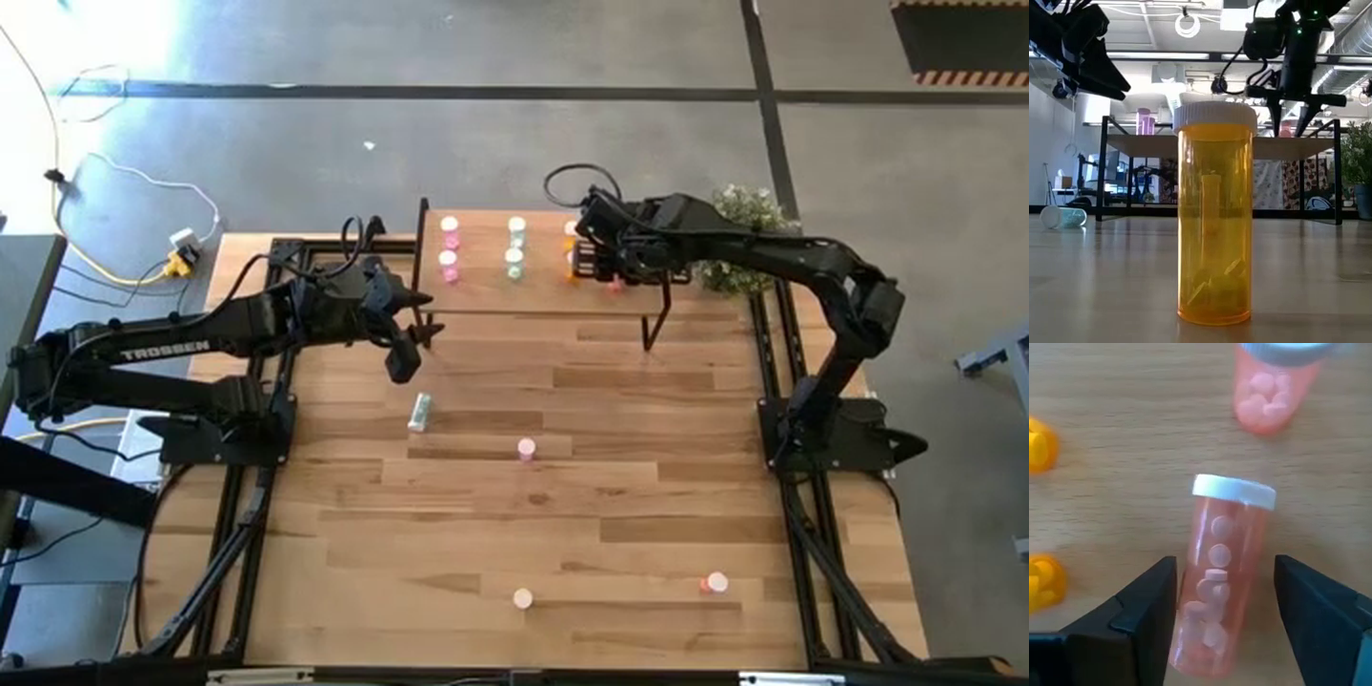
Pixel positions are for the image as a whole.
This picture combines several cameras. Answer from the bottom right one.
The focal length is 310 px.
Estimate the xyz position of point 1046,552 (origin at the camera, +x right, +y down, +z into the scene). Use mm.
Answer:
(-60, 15, 120)

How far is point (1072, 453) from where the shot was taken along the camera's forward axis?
0.120 m

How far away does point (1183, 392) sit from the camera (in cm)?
11.8

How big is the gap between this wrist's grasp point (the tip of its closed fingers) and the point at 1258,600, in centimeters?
1.8

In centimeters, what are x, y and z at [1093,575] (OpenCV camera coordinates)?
(-4.1, 2.3, 11.9)

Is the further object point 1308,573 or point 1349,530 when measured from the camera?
point 1349,530

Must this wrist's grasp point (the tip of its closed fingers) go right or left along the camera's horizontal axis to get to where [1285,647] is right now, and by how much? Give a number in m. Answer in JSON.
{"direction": "right", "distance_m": 0.021}

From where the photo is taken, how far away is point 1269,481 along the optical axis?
115mm

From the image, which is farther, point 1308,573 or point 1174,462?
point 1174,462

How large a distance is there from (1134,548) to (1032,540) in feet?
0.134

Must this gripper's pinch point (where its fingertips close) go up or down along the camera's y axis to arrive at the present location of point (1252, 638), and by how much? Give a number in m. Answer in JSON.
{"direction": "down", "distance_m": 0.028}

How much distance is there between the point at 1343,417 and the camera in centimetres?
11.3

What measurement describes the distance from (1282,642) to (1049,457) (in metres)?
0.113

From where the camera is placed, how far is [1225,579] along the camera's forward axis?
97mm

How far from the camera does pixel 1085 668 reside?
37 millimetres

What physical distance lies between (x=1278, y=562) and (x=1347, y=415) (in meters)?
0.061

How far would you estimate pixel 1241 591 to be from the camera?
0.326ft

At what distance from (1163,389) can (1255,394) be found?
38mm

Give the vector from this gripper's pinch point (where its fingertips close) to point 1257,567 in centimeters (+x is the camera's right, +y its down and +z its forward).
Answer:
(1.0, 0.1, 0.6)

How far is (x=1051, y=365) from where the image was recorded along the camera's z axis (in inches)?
4.82

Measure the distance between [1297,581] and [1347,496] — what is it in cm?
4.5

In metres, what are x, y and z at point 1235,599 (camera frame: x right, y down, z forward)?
(0.011, 0.027, 0.098)

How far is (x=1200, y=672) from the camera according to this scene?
0.097m

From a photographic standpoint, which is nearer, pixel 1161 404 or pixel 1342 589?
pixel 1342 589
